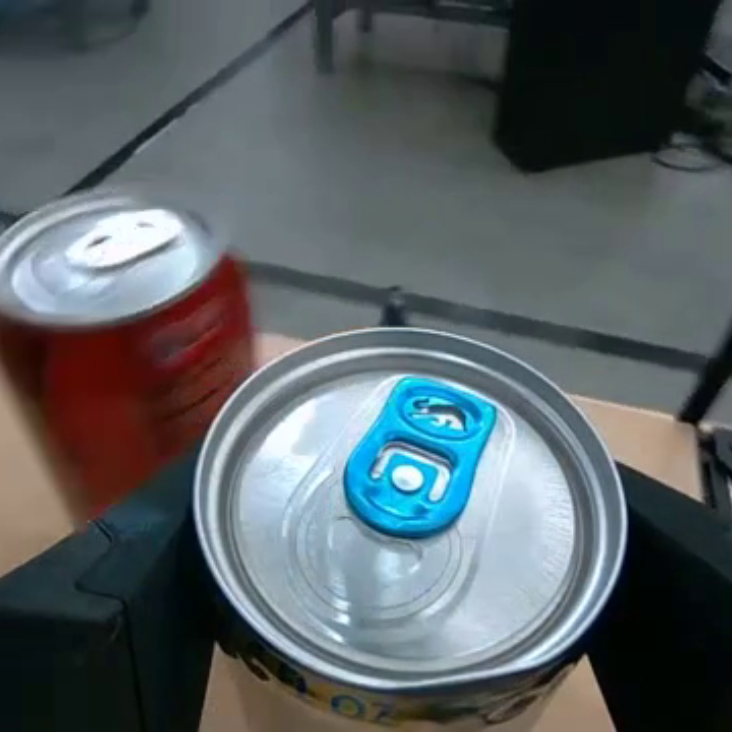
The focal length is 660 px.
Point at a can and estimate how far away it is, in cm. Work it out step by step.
Location: (413, 515)
Opposite edges: (198, 530), (625, 527)
Span in the image = √((625 - 198)² + (530 - 527)²) = 427 px
Real span ≈ 5.0 cm
Depth = focal length × real span / span in the image = 660 × 5.0 / 427 = 7.7 cm
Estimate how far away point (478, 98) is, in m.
2.607
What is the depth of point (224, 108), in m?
2.517
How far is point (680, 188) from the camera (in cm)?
215.2
